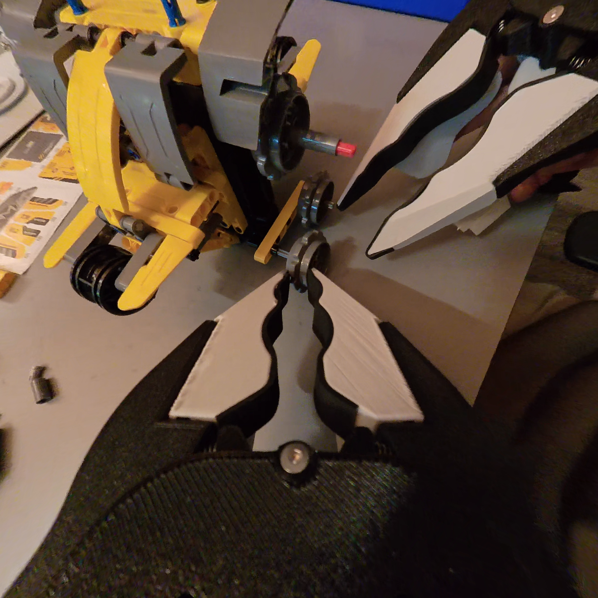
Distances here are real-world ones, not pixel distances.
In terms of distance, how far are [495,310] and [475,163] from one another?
93 mm

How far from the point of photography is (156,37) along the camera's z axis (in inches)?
3.25

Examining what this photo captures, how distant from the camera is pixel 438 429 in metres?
0.061

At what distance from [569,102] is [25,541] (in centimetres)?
32.9

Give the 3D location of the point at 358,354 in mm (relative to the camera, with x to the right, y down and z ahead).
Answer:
(20, 18, 82)

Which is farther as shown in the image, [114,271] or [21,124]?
[21,124]

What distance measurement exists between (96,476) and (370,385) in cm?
6.7

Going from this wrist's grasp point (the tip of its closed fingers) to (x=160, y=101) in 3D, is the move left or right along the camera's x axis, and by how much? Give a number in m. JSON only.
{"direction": "left", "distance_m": 0.044}

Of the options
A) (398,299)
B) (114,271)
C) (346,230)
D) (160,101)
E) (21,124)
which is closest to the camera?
(160,101)

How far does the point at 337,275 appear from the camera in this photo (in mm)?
179

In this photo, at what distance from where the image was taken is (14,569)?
13.4cm

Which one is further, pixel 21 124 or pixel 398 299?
pixel 21 124

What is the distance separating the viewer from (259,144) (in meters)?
0.100

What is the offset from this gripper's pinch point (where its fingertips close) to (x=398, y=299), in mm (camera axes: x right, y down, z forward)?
(66, 15, 14)

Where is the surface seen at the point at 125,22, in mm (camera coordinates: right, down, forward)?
(-62, -99, 90)

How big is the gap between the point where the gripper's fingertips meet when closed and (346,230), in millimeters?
65

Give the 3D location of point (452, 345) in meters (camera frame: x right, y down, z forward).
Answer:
(0.093, 0.028, 0.153)

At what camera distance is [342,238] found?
7.45 inches

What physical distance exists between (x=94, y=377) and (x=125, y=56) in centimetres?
17.9

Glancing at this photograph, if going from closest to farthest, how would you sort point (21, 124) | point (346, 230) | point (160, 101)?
point (160, 101) < point (346, 230) < point (21, 124)

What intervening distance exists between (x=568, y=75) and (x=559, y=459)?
0.640ft

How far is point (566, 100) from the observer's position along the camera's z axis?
0.094 meters

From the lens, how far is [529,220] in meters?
0.177

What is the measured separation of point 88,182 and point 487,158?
17.0 cm

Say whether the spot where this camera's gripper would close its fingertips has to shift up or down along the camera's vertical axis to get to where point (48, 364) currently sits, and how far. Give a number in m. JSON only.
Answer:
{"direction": "down", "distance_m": 0.060}

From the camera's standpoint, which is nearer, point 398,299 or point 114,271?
point 114,271

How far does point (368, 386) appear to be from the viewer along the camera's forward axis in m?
0.072
